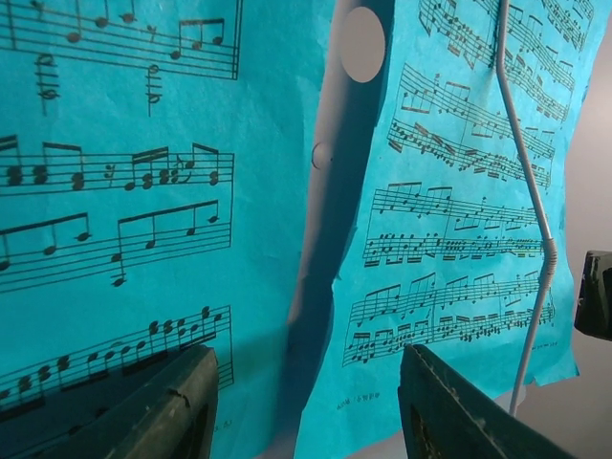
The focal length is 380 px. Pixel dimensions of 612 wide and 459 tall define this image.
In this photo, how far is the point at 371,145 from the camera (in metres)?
0.116

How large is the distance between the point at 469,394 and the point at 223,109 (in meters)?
0.074

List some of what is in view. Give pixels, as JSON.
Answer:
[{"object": "wire retainer", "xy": [535, 191]}]

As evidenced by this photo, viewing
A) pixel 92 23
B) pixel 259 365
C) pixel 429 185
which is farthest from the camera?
pixel 429 185

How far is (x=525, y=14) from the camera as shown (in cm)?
15.6

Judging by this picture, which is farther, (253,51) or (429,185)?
(429,185)

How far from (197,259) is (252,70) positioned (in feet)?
0.147

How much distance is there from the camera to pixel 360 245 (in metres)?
0.122

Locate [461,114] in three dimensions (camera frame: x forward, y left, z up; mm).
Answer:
(144, -61, 45)

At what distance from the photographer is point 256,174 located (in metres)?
0.091

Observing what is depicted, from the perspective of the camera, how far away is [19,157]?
0.203 feet

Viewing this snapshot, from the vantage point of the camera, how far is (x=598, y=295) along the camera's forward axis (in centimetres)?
26.6

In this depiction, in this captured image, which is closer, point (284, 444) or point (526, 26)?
point (284, 444)

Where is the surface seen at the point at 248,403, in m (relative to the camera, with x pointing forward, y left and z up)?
(0.108, 0.016, -0.050)

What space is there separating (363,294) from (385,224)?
0.025m

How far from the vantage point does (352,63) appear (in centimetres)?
10.8

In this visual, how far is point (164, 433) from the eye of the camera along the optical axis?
2.49 inches

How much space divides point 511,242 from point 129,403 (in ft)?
0.627
